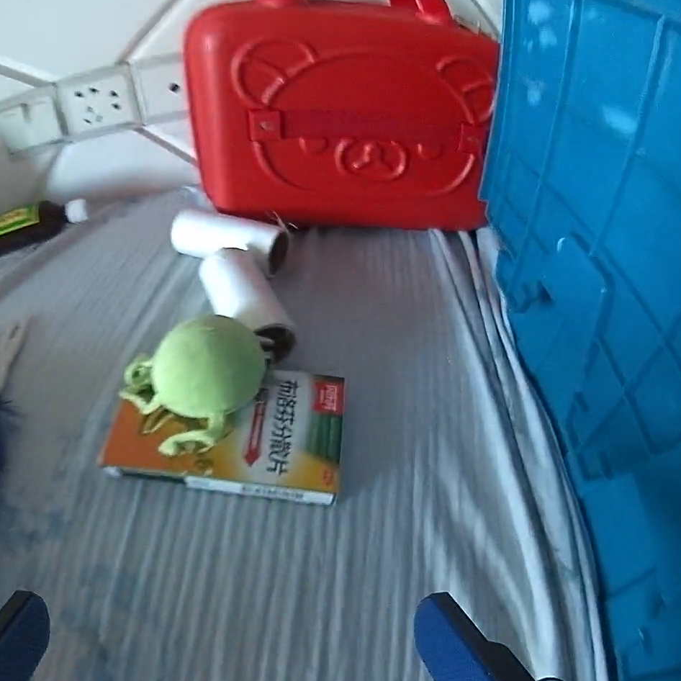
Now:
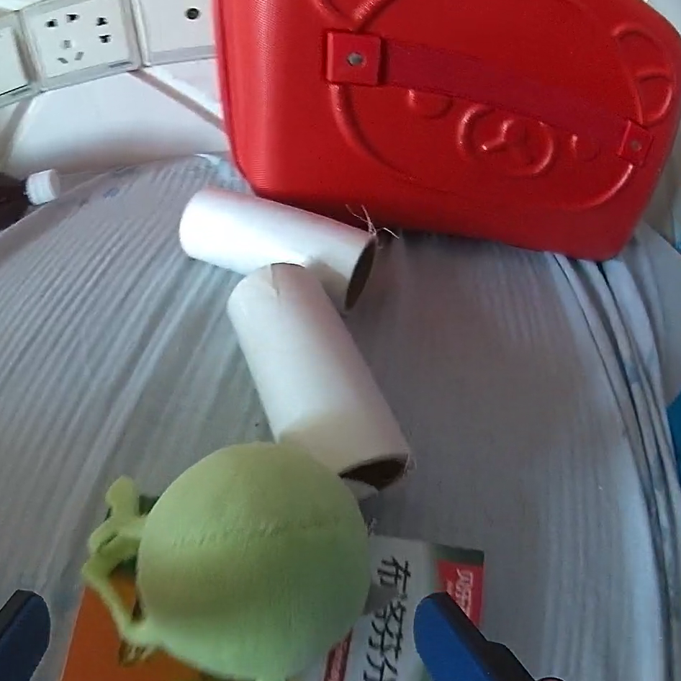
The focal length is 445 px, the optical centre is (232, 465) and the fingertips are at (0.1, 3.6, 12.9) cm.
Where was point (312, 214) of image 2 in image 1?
[251, 221]
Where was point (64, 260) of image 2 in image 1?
[96, 257]
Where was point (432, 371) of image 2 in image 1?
[324, 303]
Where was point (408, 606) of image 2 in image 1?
[297, 400]
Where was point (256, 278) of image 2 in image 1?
[213, 256]
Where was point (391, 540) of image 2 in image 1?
[285, 371]
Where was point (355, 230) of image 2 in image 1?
[274, 226]
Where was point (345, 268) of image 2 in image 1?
[266, 247]
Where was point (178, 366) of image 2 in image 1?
[172, 309]
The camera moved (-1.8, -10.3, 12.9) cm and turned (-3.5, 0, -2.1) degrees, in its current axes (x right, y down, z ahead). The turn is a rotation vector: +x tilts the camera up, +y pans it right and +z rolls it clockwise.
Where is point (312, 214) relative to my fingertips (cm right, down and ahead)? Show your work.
Match in image 1: (251, 221)
Lens distortion: too large to triangulate
Depth ~ 19.3 cm
Right of the camera ~ 4.0 cm
Down from the camera ~ -12.4 cm
From the fingertips = (right, down, depth) - fingertips = (4.0, -12.4, 19.3) - (0.1, 3.6, 12.9) = (3.9, -16.0, 6.4) cm
Between the fingers? no
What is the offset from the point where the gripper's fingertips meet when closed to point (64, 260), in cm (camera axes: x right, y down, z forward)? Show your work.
Match in image 1: (96, 257)
Lens distortion: too large to triangulate
Depth ~ 25.8 cm
Right of the camera ~ -11.2 cm
Down from the camera ~ -13.7 cm
From the fingertips = (right, down, depth) - fingertips = (-11.2, -13.7, 25.8) - (0.1, 3.6, 12.9) = (-11.3, -17.3, 12.9) cm
Between the fingers? no
